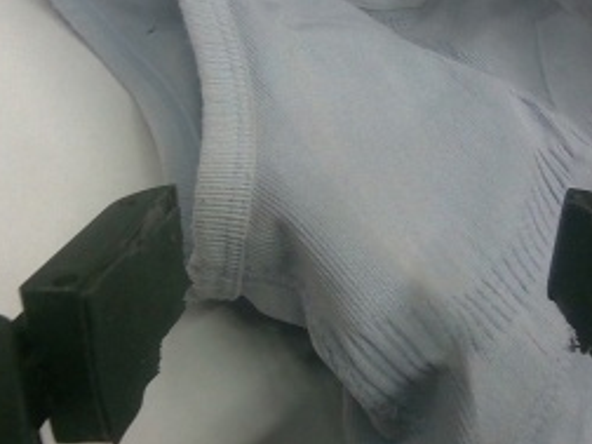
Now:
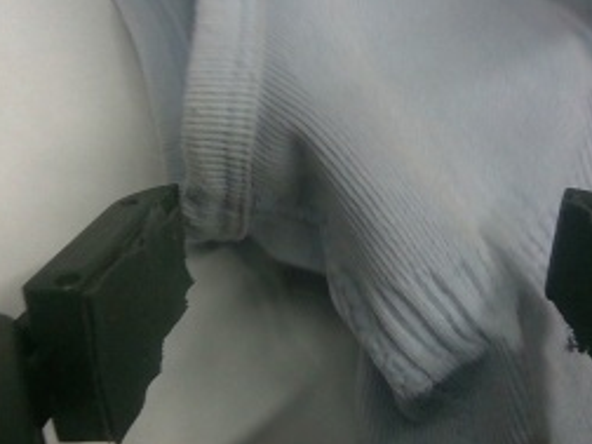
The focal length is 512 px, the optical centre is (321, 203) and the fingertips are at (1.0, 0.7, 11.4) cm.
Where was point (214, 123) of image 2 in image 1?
[218, 210]
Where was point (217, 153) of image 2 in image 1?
[219, 233]
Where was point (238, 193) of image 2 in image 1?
[234, 264]
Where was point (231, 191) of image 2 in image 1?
[228, 262]
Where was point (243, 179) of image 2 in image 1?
[238, 253]
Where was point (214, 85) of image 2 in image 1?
[218, 181]
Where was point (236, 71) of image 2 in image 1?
[235, 171]
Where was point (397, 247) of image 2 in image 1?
[361, 302]
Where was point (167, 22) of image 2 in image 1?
[182, 121]
